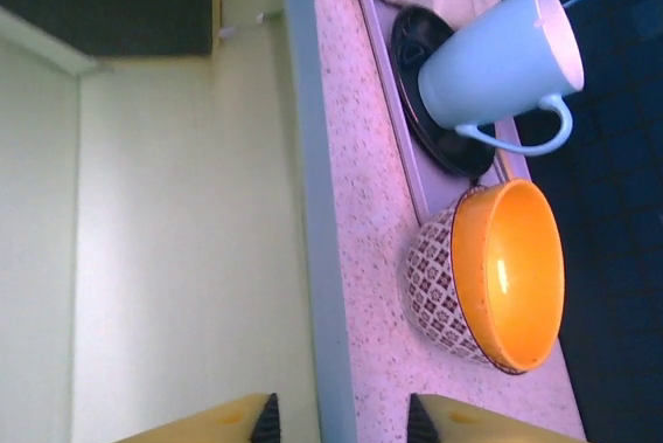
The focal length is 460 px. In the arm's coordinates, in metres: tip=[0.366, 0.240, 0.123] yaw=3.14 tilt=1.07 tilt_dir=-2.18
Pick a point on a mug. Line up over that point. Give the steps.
Mug: pixel (500, 61)
Going straight down, the gripper lands at: (126, 415)
Gap right in the picture ≈ 0.188 m
Gap up in the picture ≈ 0.228 m
Picture right, in the arm's axes = (cos(yaw), sin(yaw)) = (cos(3.14), sin(3.14)) = (-1.000, 0.002)
Picture up, in the arm's axes = (-sin(yaw), cos(yaw)) = (-0.002, -1.000)
Move = gap right * picture right + gap up * picture up = 0.188 * (-1.000, 0.002) + 0.228 * (-0.002, -1.000) = (-0.188, -0.228) m
New position = tip + move = (0.366, 0.240) + (-0.188, -0.228) = (0.178, 0.012) m
Distance to move = sqrt((-0.188)^2 + (-0.228)^2) = 0.296 m
Lined up before the move (within 0.02 m)? 0.296 >= 0.02, so no
